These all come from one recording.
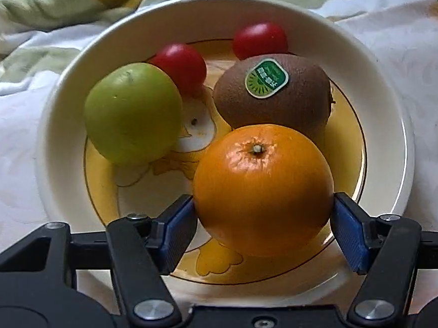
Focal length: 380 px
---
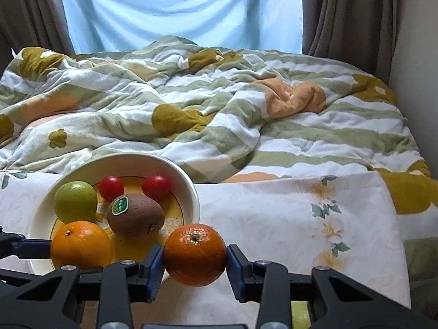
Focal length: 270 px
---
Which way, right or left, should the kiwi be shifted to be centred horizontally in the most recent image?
right
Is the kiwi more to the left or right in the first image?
right
